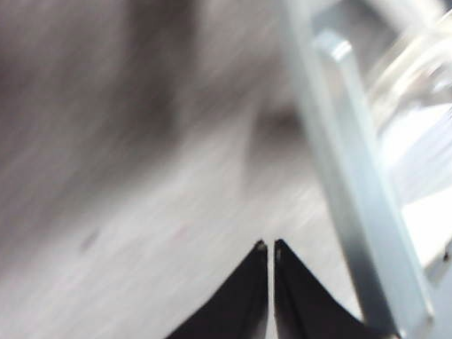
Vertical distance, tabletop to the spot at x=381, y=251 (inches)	3.2
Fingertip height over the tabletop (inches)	2.4
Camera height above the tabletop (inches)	4.9
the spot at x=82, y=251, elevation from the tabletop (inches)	0.0
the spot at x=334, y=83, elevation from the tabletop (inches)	2.2
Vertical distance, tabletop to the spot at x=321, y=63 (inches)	1.9
